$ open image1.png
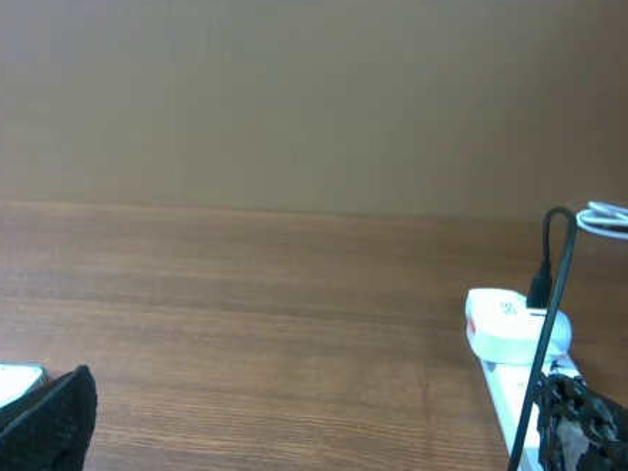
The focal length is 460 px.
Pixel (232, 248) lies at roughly 54.5 cm from the camera.
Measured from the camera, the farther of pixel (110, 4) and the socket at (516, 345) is pixel (110, 4).
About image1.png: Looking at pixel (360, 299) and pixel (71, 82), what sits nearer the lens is pixel (360, 299).
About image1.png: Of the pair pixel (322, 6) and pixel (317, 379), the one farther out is pixel (322, 6).
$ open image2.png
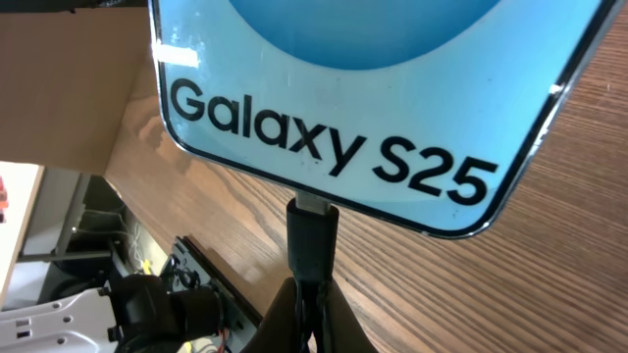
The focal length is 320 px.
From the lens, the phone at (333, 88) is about 5.5 cm away.
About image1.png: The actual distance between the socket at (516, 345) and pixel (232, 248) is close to 32.9 cm.
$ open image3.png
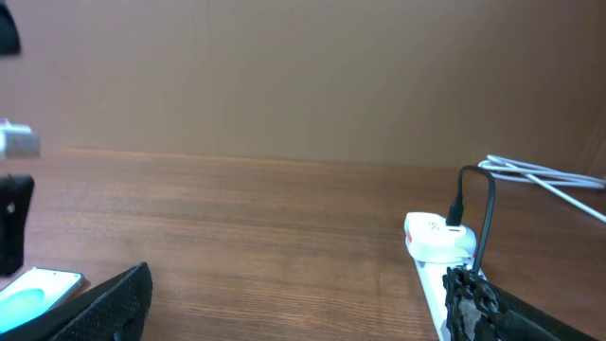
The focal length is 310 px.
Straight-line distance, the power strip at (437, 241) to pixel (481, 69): 36.8 cm.
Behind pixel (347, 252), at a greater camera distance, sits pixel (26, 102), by 25.6 cm.
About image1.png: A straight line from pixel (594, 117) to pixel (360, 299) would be 38.3 cm long.
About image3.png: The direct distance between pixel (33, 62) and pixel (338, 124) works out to 61.8 cm.
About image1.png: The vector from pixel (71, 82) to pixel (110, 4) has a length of 11.4 cm.
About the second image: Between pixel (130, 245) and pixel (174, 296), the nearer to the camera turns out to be pixel (174, 296).
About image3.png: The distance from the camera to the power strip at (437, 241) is 32.9 cm.
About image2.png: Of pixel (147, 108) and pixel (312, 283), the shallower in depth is pixel (312, 283).
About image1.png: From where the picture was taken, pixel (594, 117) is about 56.3 cm away.
